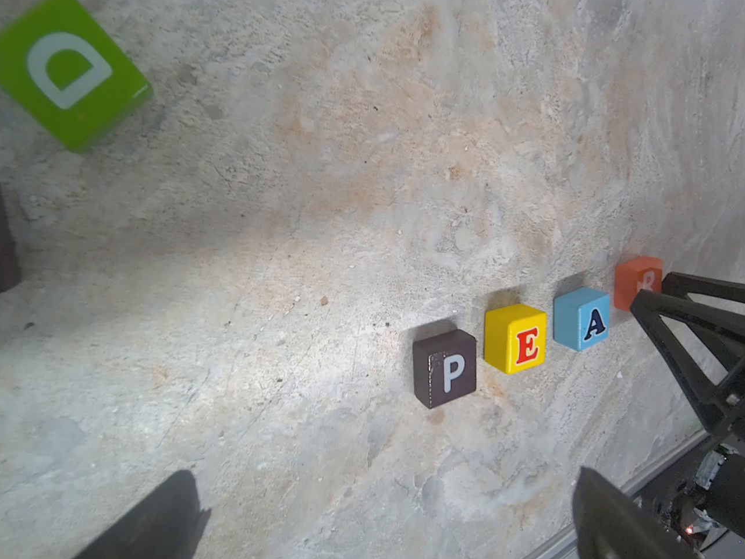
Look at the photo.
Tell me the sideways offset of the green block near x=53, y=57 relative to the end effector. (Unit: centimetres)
9.0 centimetres left
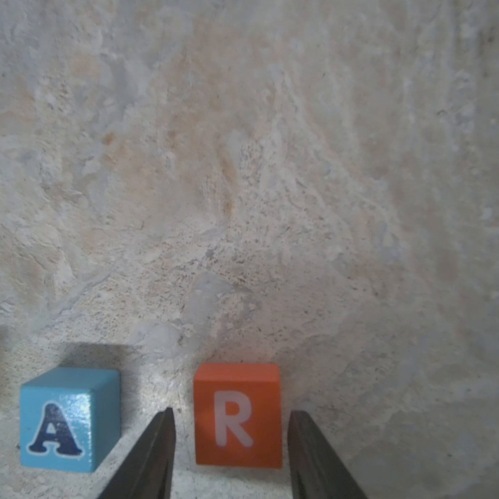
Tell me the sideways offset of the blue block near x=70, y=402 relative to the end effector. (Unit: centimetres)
5.8 centimetres left
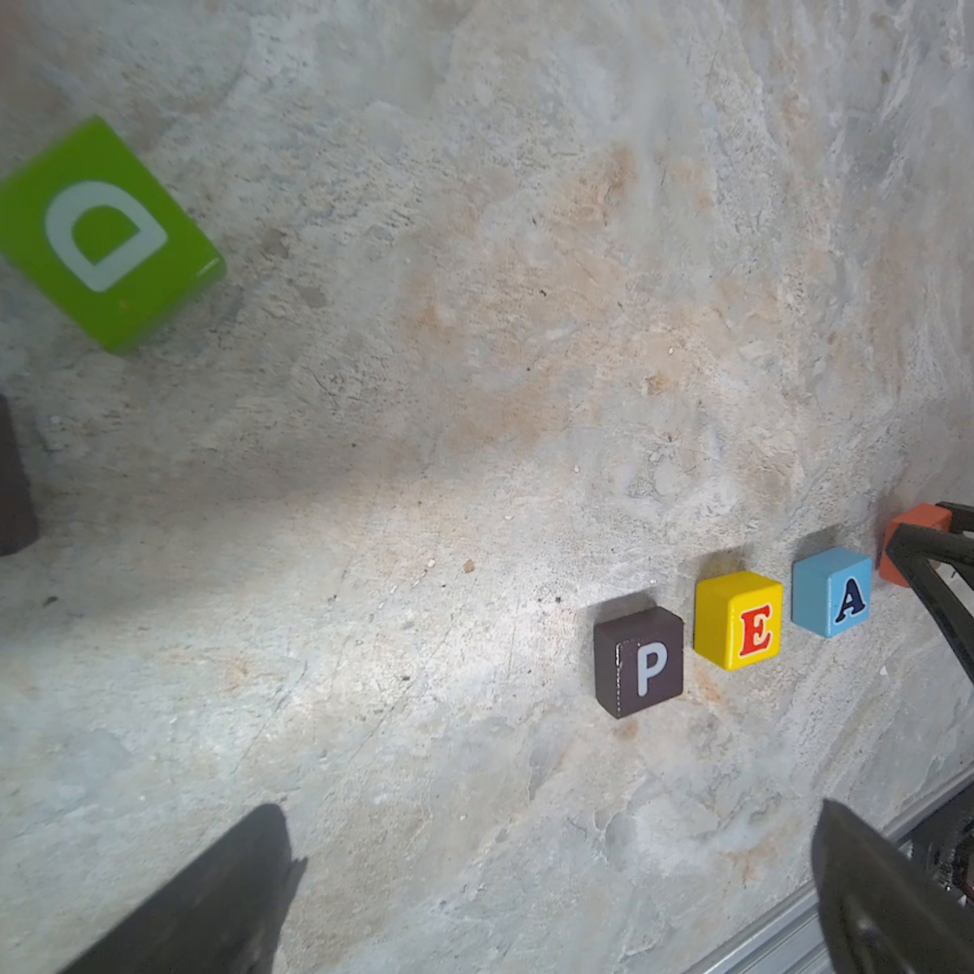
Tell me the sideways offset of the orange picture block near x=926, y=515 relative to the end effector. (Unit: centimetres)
18.1 centimetres right
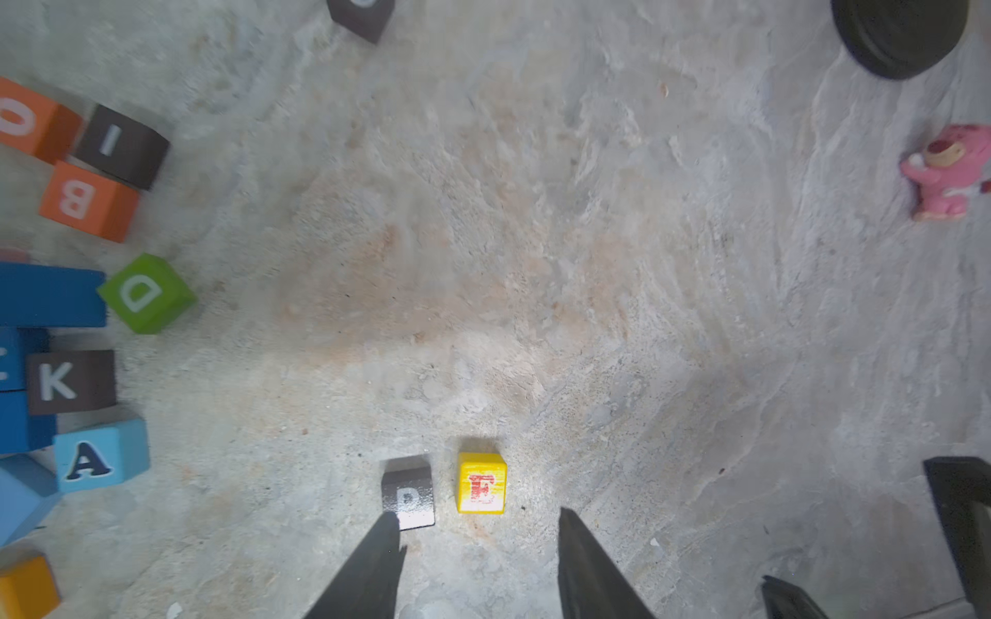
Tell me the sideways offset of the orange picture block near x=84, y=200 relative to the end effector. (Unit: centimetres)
20.5 centimetres left
